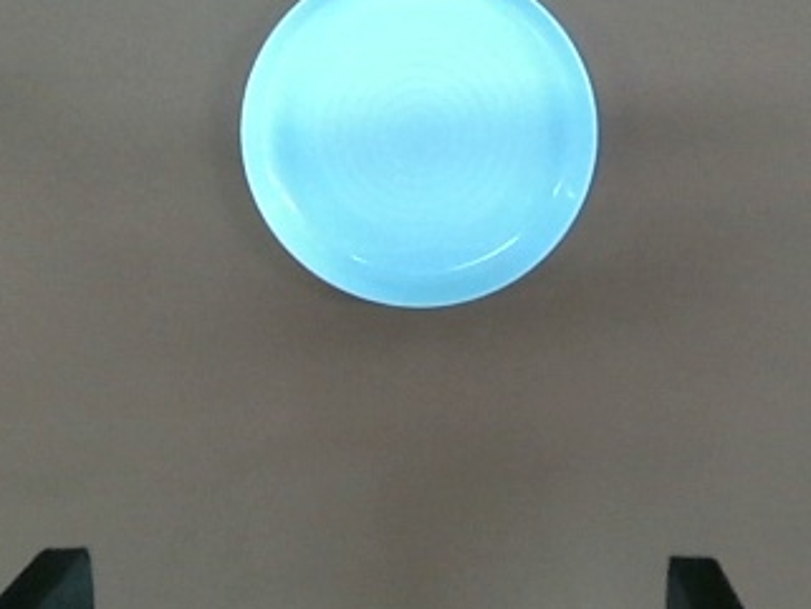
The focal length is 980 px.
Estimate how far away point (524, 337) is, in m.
0.56
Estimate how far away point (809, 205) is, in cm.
54.1
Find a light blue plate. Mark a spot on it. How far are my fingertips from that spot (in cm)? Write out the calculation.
Where the fingertips would meet: at (389, 580), depth: about 16.4 cm
Light blue plate: at (415, 120), depth: about 51.7 cm
Forward = object depth - fingertip depth = 51.7 - 16.4 = 35.3 cm
Right of the fingertips: about -0.9 cm
Down from the fingertips: about -11.4 cm
Distance = sqrt(forward^2 + right^2 + down^2) = sqrt(35.3^2 + (-0.9)^2 + (-11.4)^2) = 37.1 cm
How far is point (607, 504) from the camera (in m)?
0.59
